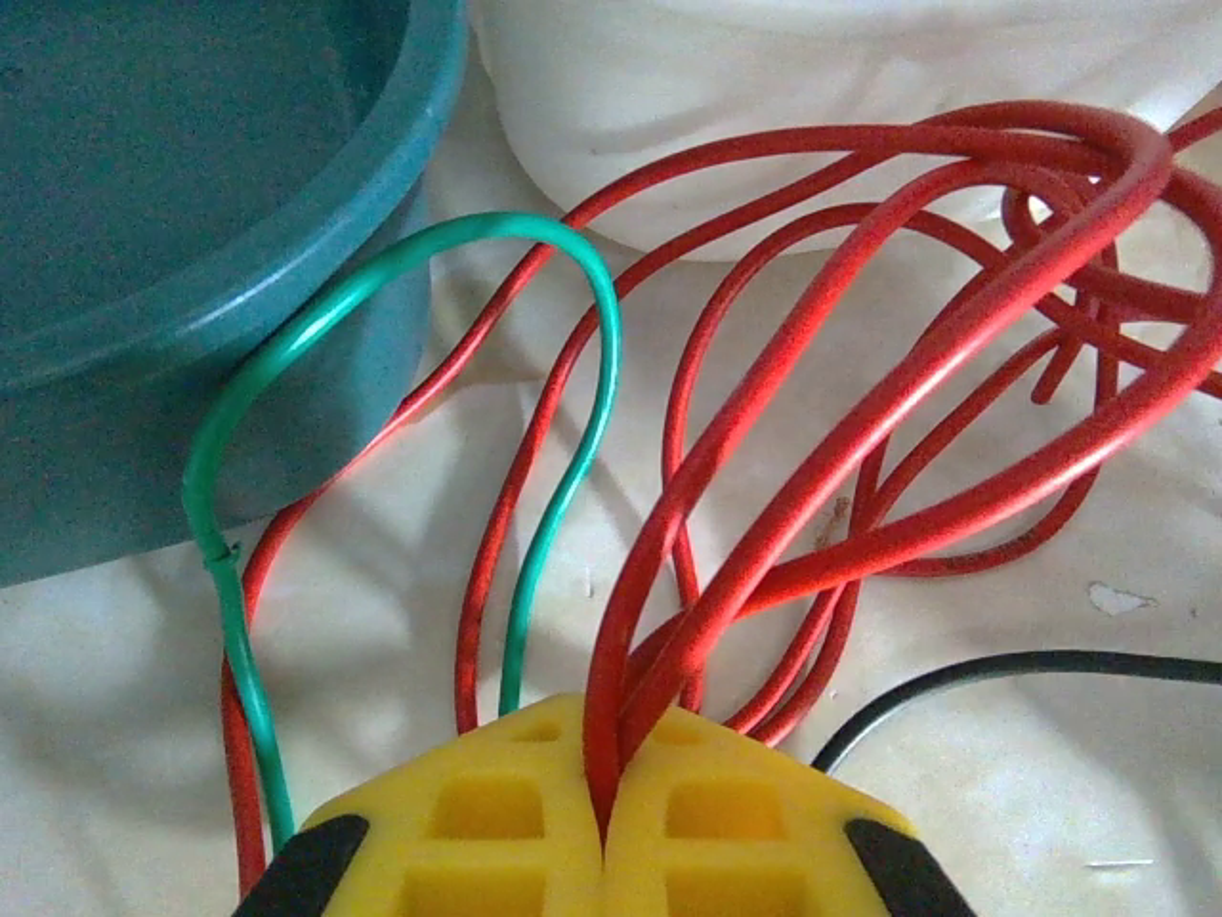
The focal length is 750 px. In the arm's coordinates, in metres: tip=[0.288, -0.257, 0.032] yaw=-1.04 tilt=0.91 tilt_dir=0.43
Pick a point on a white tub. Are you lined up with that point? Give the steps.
White tub: pixel (608, 85)
Going straight down, the gripper lands at: (604, 739)
Gap right in the picture ~ -0.003 m
Gap up in the picture ~ 0.082 m
Picture right, in the arm's axes = (cos(yaw), sin(yaw)) = (cos(-1.04), sin(-1.04)) = (0.506, -0.862)
Picture up, in the arm's axes = (-sin(yaw), cos(yaw)) = (0.862, 0.506)
Move = gap right * picture right + gap up * picture up = -0.003 * (0.506, -0.862) + 0.082 * (0.862, 0.506) = (0.069, 0.044) m
New position = tip + move = (0.288, -0.257) + (0.069, 0.044) = (0.357, -0.213) m
Distance to move = sqrt(0.069**2 + 0.044**2) = 0.082 m
Lined up (within 0.02 m)? 0.082 >= 0.02, so no
